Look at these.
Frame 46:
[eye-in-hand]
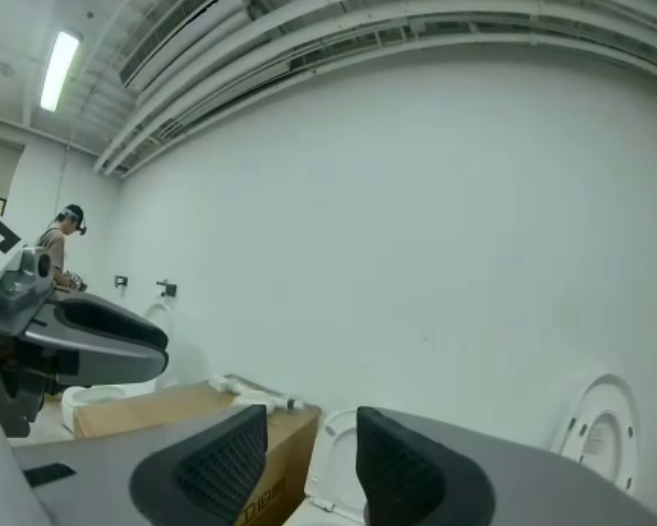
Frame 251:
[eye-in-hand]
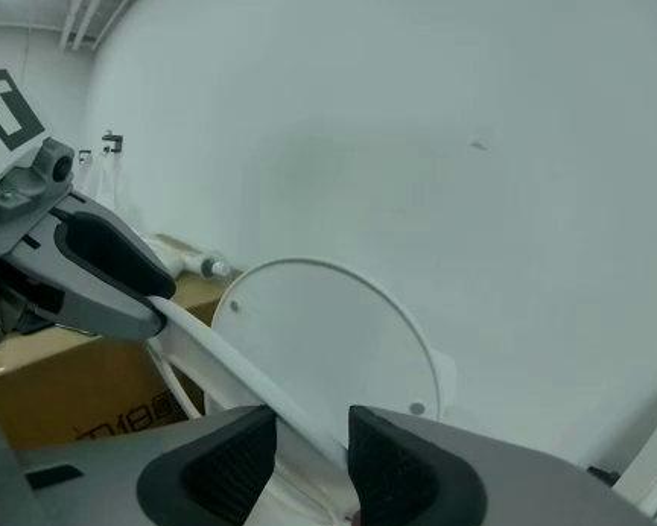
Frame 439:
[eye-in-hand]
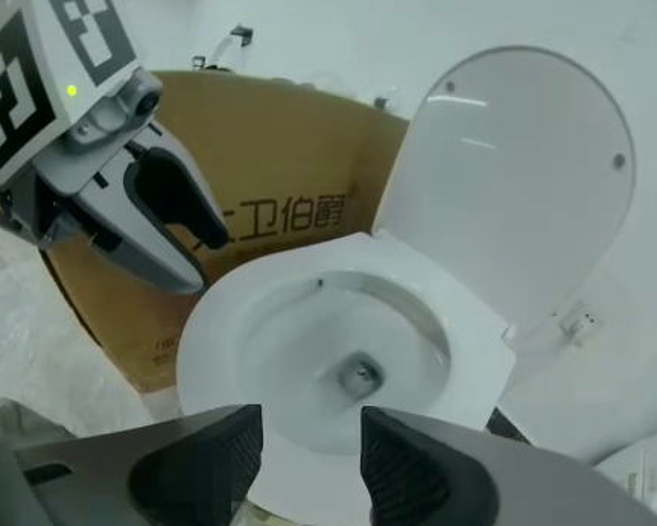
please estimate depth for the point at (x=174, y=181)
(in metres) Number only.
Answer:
0.16
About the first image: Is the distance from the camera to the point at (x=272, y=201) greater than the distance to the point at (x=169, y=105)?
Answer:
no
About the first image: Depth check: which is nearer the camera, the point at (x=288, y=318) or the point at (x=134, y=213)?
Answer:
point at (x=288, y=318)
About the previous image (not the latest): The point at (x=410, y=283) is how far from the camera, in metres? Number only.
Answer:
0.42
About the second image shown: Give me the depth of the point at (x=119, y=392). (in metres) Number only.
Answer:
0.28
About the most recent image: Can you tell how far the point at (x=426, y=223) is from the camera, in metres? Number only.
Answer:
0.41
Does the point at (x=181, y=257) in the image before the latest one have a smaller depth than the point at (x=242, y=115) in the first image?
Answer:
yes
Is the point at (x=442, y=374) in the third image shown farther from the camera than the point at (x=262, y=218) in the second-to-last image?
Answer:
no
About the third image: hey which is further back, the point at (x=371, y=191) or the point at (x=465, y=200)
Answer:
point at (x=371, y=191)
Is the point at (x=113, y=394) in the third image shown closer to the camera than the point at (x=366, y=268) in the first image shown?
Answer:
yes
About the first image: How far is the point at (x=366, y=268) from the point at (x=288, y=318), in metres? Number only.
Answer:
0.45
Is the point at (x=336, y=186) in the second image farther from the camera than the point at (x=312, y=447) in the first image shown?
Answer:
no
